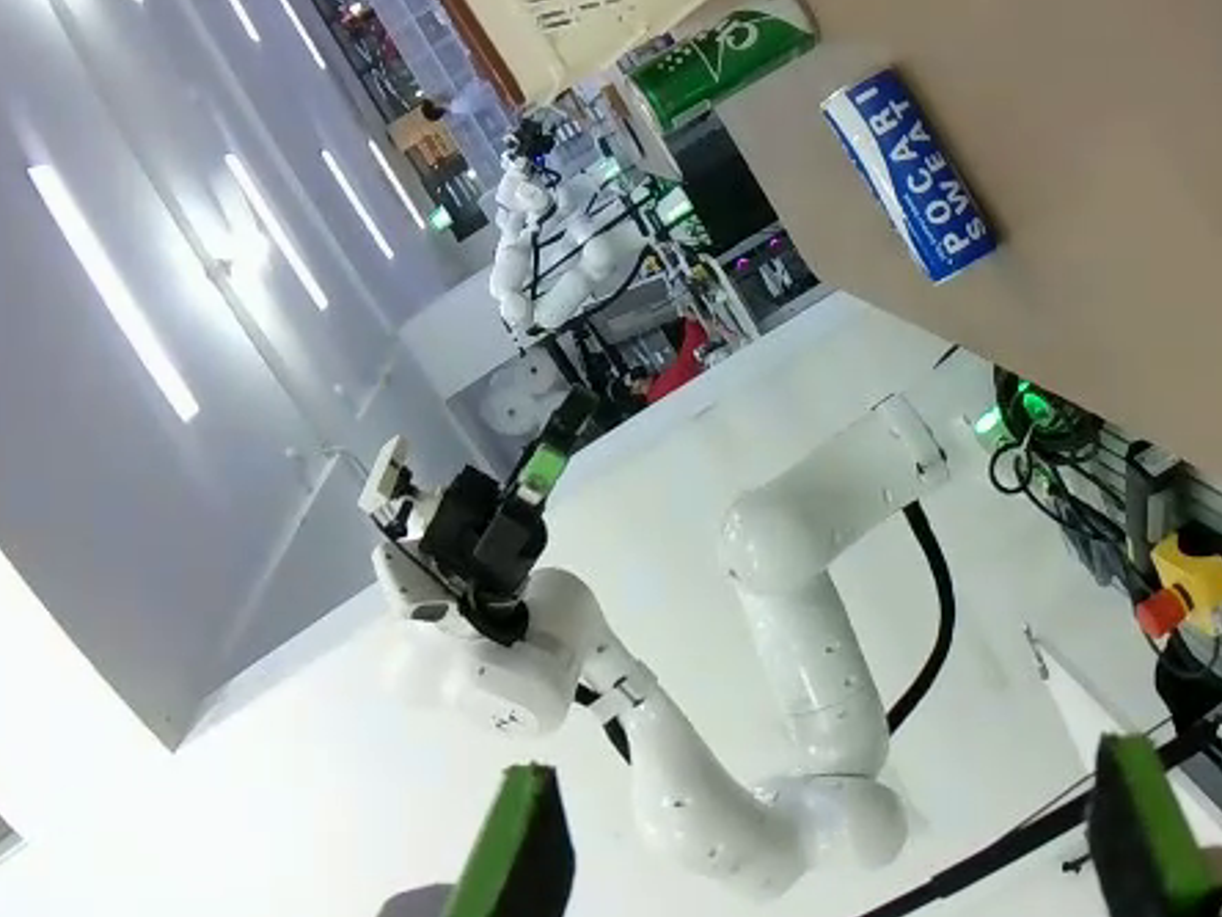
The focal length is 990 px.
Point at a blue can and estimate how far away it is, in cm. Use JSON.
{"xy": [884, 133], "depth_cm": 57.7}
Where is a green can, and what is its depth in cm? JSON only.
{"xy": [694, 75], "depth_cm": 64.9}
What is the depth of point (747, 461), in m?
2.010
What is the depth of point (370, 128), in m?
7.014
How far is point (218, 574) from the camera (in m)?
2.577
